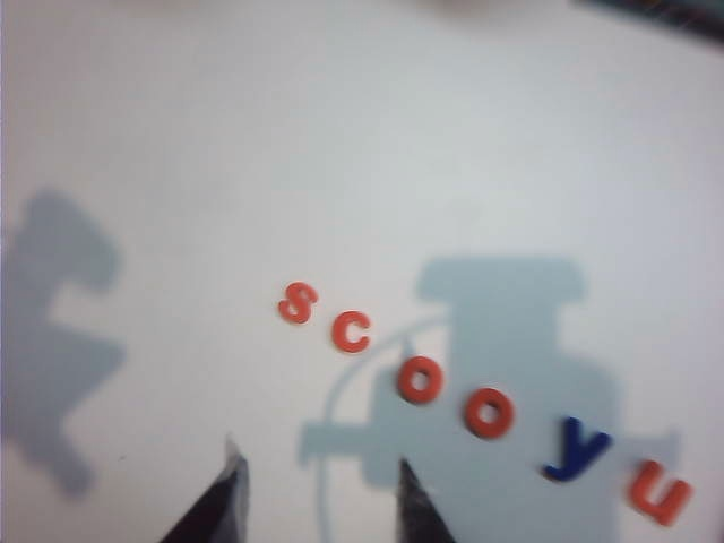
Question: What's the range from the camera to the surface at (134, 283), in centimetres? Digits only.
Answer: 33.7

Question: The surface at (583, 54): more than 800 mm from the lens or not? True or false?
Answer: False

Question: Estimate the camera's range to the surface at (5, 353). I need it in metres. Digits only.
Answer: 0.340

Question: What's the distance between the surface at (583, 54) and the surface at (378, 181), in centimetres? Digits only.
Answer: 15.4

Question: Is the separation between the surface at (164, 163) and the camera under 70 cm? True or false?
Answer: True

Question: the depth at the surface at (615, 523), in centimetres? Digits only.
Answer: 26.0

